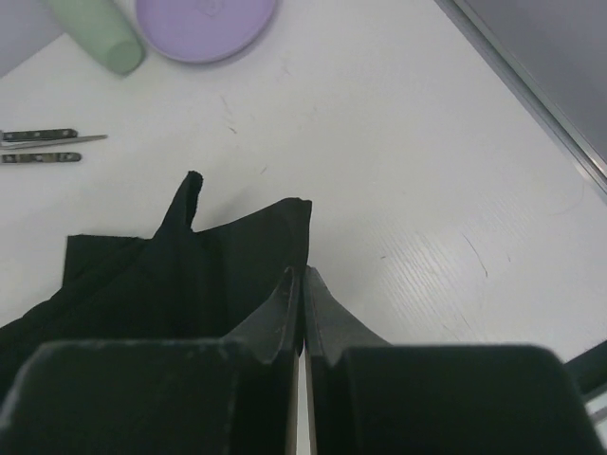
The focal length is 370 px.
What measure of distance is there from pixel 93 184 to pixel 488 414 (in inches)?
21.76

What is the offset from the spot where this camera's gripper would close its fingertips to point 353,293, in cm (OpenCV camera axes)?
(5.5, 4.9, 25.7)

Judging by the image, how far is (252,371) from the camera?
4.1 centimetres

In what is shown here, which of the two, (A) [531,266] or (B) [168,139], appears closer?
(A) [531,266]

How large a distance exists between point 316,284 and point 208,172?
374mm

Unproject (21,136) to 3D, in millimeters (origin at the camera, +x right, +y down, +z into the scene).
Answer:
(-397, -134, 513)

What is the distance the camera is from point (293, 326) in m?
0.088

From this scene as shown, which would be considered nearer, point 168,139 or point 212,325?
point 212,325

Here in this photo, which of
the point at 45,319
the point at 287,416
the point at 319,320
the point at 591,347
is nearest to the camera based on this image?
the point at 287,416

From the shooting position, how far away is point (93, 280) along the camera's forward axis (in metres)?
0.442

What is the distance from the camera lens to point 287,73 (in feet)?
1.525

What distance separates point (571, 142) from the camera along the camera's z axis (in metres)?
0.393

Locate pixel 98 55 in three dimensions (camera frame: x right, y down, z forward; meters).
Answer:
(-0.266, -0.228, 0.471)

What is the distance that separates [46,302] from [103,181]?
0.166 meters

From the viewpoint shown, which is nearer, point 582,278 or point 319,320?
point 319,320

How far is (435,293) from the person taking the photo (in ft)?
1.282

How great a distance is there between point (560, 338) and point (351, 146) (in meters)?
0.295

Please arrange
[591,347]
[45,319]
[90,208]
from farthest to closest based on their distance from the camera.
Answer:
[90,208] > [45,319] > [591,347]

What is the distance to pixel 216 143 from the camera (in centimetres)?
46.6

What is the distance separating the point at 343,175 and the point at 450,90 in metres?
0.158

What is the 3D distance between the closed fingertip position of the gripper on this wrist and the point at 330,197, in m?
0.286

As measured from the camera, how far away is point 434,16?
44.2cm

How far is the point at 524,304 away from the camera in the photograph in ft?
1.226

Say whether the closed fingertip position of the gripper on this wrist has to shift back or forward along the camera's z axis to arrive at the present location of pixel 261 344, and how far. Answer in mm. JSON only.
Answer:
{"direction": "back", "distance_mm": 75}

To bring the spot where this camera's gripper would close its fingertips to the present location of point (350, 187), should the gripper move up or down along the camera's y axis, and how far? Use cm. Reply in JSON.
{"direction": "up", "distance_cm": 7.0}

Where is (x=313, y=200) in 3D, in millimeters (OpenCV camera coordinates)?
(10, -37, 431)

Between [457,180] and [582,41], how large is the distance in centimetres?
17.3
